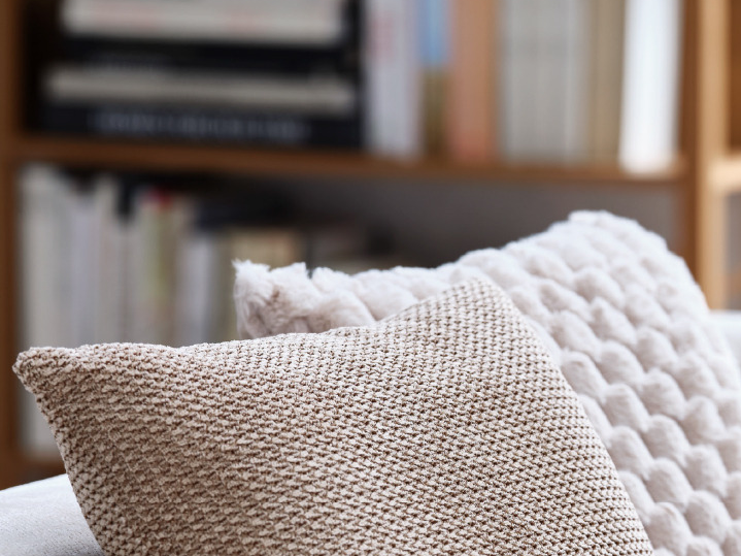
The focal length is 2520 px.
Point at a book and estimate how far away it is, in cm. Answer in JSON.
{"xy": [202, 125], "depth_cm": 254.2}
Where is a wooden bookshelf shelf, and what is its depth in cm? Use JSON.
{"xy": [305, 165], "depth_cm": 251.6}
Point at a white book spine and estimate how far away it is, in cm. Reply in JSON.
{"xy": [204, 1], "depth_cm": 252.4}
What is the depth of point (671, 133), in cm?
247.8
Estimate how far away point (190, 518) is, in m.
1.50
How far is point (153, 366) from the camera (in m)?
1.51
